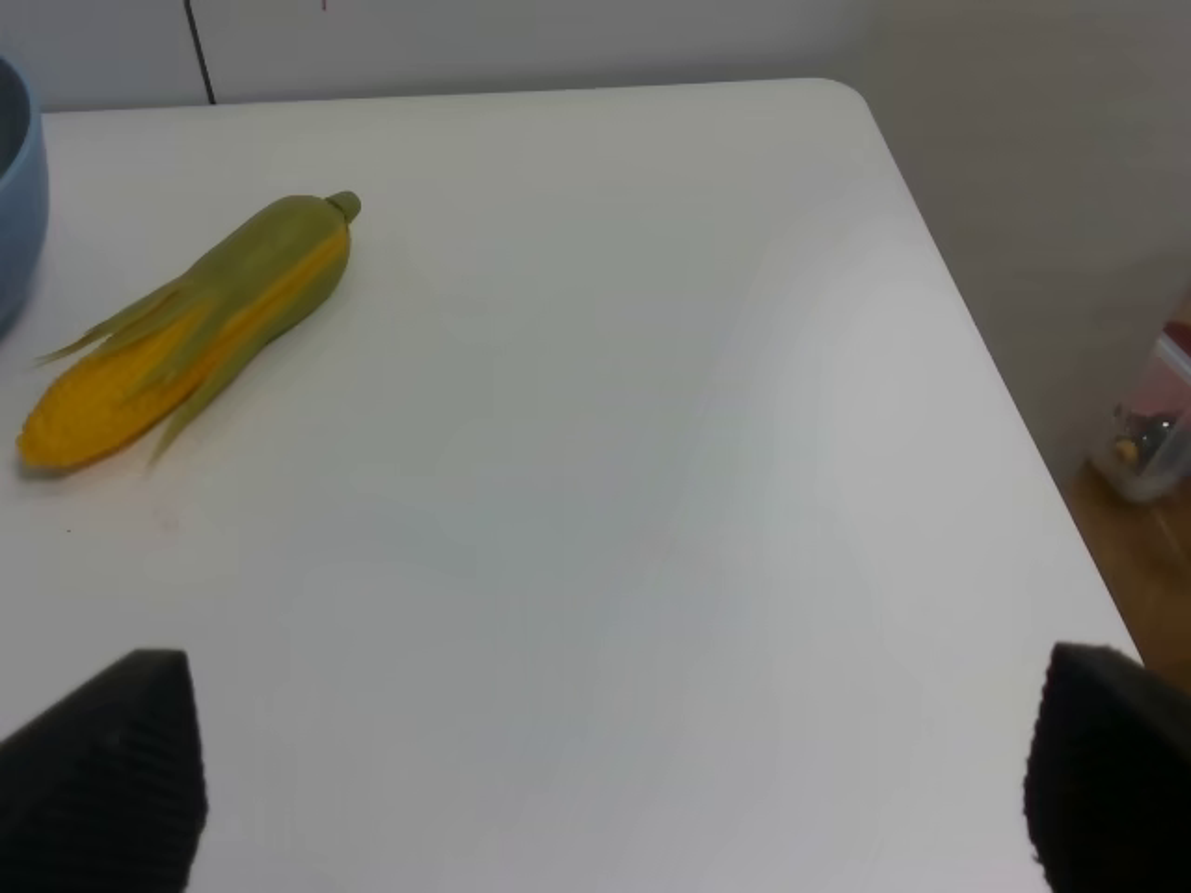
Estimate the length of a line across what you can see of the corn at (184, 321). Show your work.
True size ≈ 5.0 cm
Edges: (162, 288), (227, 383)
Size in the image = √((227 - 162)² + (383 - 288)²) = 115 px
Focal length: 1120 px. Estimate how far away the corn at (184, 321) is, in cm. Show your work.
Depth = focal length × true size / size in the image = 1120 × 5.0 / 115 = 48.7 cm
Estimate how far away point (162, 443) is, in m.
0.489
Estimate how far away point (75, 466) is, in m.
0.482
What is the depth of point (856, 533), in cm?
46.6
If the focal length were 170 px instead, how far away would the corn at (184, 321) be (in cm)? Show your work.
Depth = focal length × true size / size in the image = 170 × 5.0 / 115 = 7.4 cm
